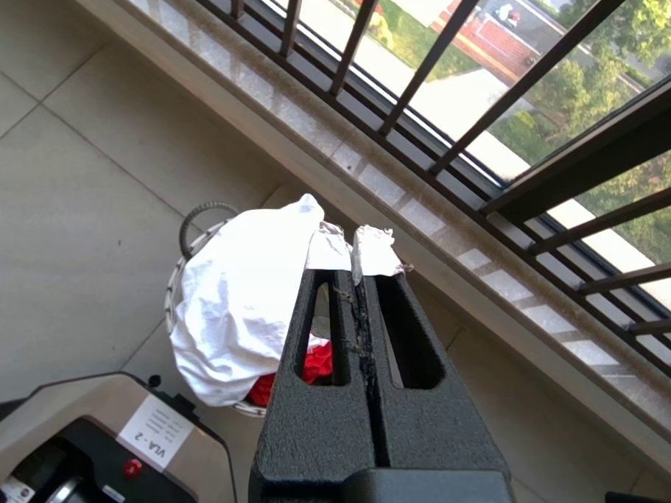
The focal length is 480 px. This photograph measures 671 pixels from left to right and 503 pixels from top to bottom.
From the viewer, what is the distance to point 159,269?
983mm

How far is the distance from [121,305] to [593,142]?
88.3 centimetres

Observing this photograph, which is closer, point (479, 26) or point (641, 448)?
point (479, 26)

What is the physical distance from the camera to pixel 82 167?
0.998 meters

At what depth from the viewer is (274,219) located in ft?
2.598

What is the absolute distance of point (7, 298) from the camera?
929 millimetres

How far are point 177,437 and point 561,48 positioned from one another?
0.780 metres

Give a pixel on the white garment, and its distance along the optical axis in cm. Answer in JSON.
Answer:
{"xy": [247, 294], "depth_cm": 71.5}

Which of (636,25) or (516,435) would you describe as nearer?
(636,25)

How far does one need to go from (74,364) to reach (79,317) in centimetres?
9.6

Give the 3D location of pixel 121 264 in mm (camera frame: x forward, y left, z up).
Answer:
(975, 455, -27)

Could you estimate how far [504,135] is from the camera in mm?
730

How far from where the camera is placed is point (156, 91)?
3.405ft

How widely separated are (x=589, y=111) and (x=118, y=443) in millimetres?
858

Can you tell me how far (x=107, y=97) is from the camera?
40.51 inches

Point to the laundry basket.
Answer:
(188,238)

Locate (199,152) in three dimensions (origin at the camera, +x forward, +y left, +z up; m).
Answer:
(1.020, 0.299, 0.215)

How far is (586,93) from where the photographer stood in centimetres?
60.5
